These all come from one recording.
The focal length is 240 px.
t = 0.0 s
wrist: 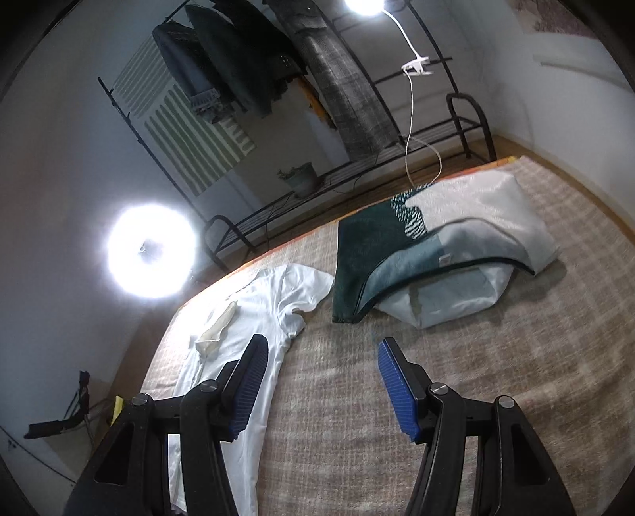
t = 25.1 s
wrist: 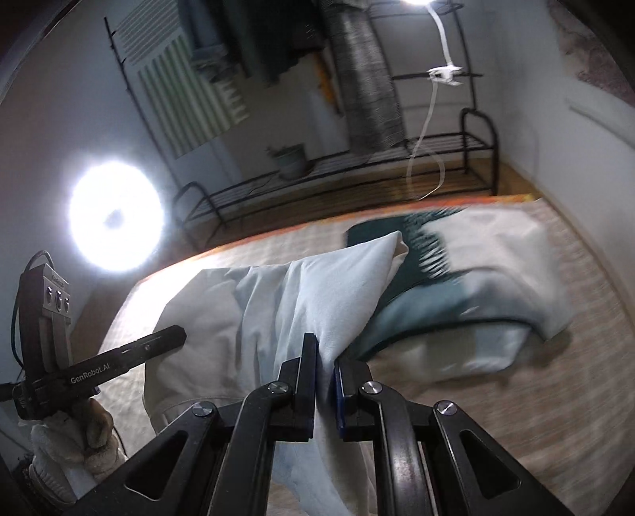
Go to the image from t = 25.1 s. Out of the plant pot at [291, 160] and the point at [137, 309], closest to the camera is the point at [137, 309].
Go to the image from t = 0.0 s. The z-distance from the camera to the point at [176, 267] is 28.0 inches.
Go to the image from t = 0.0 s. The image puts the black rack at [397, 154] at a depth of 36.0 inches.
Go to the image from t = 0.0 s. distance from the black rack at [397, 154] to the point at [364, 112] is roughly 12.1 inches
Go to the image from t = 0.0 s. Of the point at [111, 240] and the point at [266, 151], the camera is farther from the point at [266, 151].
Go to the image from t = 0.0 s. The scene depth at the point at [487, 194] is 9.4 inches.
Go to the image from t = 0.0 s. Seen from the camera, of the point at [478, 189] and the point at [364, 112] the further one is the point at [364, 112].
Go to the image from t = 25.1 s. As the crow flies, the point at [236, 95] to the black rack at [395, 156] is 27.0 inches.
